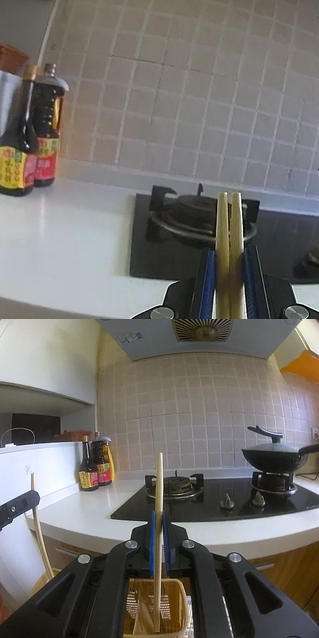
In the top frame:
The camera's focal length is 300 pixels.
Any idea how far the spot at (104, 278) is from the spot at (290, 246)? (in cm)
36.8 cm
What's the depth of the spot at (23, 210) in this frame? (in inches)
20.4 in
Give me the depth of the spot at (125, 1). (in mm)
791 mm
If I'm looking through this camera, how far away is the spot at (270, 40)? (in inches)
32.4 in
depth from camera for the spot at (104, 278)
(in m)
0.339 m
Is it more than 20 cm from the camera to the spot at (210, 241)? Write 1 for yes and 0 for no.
1
